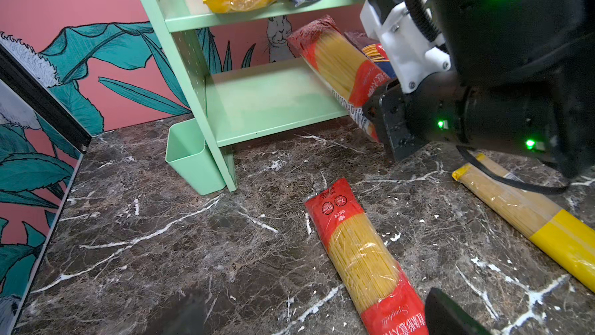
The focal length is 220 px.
[request] False or true: from the camera, it is false that the yellow-ended pack seen at (515, 201) is right of the red-ended pack seen at (389, 304)?
[reply] false
[request] Is the pixel column number of the red-ended pack seen at (389, 304) lower than that of the image's centre column?
[reply] no
